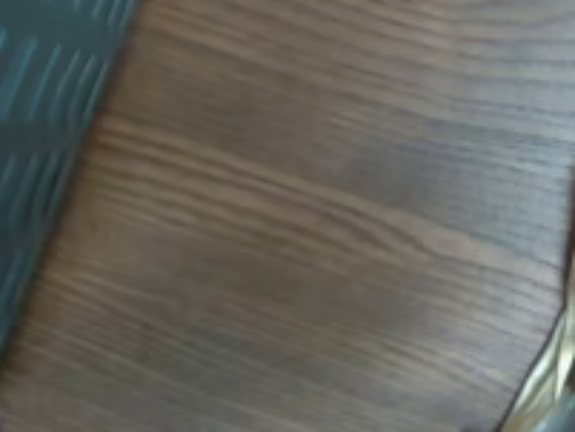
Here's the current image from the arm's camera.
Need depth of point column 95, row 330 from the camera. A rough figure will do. The depth is 41 cm.
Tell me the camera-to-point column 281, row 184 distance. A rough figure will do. I'd say 40 cm.
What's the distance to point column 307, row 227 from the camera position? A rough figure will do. That's 40 cm.
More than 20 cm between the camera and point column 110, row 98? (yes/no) Yes.
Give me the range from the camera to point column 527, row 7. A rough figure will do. Around 38 cm.
